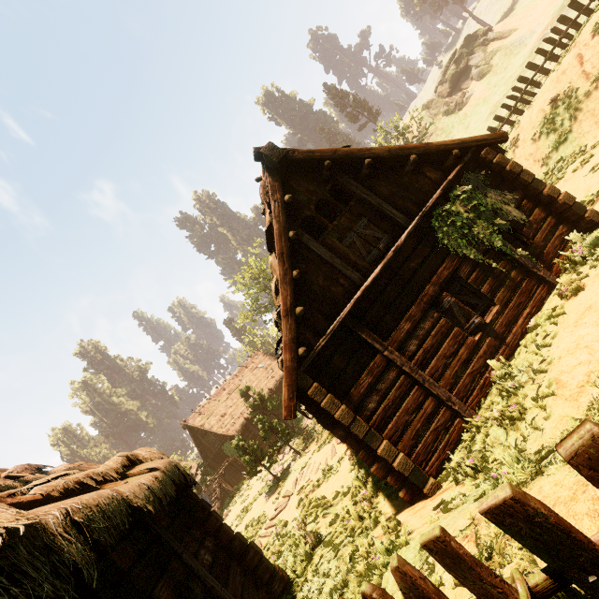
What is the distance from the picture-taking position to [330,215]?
439 inches

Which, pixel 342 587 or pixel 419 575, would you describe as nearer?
pixel 419 575

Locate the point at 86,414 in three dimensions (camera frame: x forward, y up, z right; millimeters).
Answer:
(73062, -27969, -51943)

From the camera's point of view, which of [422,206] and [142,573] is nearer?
[142,573]

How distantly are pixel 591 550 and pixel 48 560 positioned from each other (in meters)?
3.76

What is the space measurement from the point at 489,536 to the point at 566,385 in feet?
11.7

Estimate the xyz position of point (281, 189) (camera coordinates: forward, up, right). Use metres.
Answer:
(7.58, 2.78, -0.46)

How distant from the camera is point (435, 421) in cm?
657

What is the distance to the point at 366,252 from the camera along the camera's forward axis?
7.89 m

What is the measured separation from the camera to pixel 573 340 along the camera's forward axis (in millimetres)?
5613

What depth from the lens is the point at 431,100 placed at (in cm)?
4662

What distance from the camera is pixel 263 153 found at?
7445 mm

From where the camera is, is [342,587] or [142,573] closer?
[142,573]

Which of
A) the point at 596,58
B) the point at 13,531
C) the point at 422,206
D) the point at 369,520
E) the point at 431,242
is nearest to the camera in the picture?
the point at 13,531

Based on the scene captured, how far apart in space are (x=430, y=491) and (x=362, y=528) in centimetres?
181

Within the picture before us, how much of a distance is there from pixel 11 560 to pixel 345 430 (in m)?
5.39

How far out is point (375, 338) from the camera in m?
6.86

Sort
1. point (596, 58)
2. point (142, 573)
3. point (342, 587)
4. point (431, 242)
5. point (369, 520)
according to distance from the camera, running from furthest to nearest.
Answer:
point (596, 58) > point (431, 242) > point (369, 520) > point (342, 587) > point (142, 573)

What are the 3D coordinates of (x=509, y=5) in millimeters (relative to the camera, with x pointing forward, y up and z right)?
(58188, 57187, 40822)

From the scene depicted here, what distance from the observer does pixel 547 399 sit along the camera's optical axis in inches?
204

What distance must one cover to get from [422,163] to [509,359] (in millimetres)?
5663

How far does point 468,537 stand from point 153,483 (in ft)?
14.3

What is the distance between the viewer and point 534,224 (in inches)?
306
